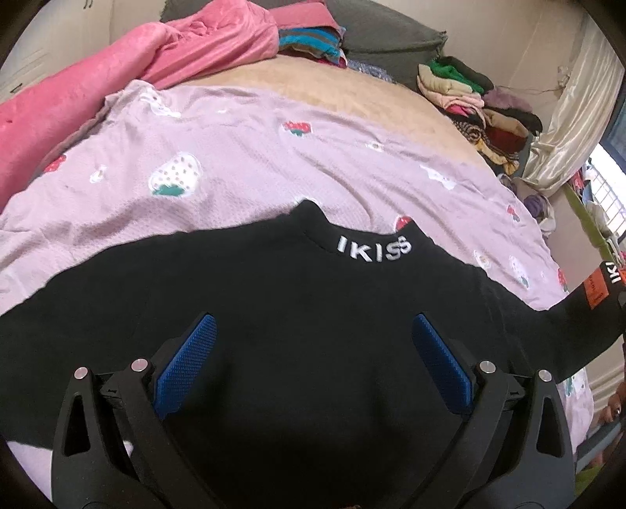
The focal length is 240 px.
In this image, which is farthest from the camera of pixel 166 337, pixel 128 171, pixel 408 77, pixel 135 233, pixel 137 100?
pixel 408 77

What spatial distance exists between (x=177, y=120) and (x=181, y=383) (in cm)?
39.0

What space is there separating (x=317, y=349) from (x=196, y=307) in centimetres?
8.9

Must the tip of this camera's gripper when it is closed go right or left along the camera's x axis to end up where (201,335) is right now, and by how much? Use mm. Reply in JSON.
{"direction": "left", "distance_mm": 50}

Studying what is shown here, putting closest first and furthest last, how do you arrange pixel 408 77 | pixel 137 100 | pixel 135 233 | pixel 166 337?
pixel 166 337 < pixel 135 233 < pixel 137 100 < pixel 408 77

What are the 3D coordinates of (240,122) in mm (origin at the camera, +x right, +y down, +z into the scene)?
(-110, -195, 322)

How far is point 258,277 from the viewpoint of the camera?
180 mm

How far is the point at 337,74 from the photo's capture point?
937 millimetres

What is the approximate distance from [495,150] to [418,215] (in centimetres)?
159.0

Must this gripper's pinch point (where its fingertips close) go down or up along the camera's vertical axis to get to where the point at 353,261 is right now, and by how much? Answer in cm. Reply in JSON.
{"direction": "up", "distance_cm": 2.4}

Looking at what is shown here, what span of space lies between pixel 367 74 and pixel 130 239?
5.222ft

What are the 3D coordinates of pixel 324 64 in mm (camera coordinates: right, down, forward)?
(69, -1048, 1067)

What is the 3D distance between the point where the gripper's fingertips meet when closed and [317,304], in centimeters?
5.1

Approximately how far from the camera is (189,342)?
0.276ft

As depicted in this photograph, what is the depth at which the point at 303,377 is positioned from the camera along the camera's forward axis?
0.465ft

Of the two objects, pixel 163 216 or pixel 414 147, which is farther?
pixel 414 147

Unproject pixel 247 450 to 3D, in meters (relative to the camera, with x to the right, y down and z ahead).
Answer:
(-0.041, 0.124, 0.107)

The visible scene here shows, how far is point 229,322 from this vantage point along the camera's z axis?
0.152m

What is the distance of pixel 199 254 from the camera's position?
17.5 cm

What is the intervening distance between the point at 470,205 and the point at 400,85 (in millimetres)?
1430

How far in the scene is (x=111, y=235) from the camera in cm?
16.4

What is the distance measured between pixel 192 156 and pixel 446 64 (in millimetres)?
1738

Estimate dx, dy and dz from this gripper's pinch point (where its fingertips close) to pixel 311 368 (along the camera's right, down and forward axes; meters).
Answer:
(-0.001, 0.044, 0.016)

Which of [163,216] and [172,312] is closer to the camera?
[172,312]

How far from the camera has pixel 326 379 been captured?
5.71 inches

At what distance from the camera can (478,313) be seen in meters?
0.228
